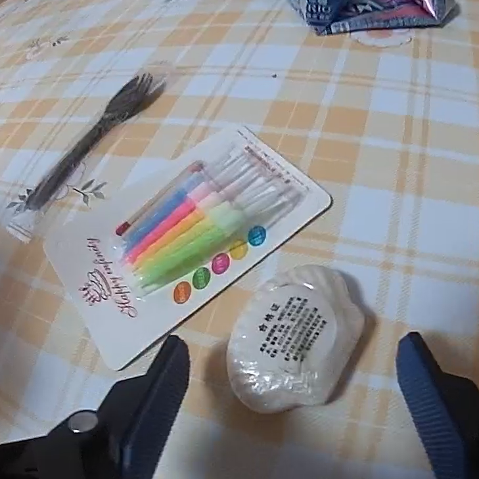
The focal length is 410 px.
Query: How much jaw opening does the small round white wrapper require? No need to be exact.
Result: 4 cm
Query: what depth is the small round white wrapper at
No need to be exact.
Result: 12 cm
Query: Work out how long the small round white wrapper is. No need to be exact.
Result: 5 cm
